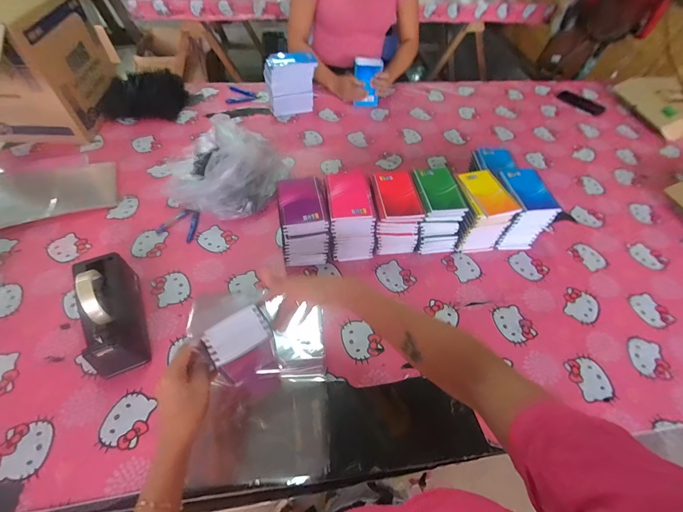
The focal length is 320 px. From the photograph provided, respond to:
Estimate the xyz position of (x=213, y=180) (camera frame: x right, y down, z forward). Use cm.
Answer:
(-29.2, -17.3, 72.5)

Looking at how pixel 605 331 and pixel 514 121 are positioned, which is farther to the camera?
pixel 514 121

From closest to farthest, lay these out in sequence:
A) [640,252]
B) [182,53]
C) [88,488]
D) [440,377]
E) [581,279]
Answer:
[440,377]
[88,488]
[581,279]
[640,252]
[182,53]

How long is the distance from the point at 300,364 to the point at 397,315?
0.246m

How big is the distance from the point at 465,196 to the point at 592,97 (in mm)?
1123

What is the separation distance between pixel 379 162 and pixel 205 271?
0.592m

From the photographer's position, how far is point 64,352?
588 millimetres

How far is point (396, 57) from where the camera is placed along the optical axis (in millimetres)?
1271

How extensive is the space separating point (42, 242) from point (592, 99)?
1954mm

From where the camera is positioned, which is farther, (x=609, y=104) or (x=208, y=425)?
(x=609, y=104)

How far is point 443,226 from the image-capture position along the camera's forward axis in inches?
27.93

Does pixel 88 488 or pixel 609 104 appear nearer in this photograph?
pixel 88 488

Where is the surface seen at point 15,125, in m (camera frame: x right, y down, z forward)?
(-0.934, -0.373, 0.911)

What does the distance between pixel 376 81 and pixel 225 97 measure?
1.764 ft

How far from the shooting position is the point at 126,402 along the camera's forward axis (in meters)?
0.542

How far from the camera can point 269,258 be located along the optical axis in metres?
0.738

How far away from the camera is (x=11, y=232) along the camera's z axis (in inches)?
29.25

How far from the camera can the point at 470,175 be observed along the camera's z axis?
0.755 m

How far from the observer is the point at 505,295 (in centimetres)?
72.1

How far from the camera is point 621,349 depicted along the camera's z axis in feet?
2.181

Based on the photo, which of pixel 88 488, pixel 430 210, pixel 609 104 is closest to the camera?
pixel 88 488

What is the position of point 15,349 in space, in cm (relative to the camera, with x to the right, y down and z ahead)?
(-60.7, 17.3, 59.2)

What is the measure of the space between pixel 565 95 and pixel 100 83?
6.188 feet
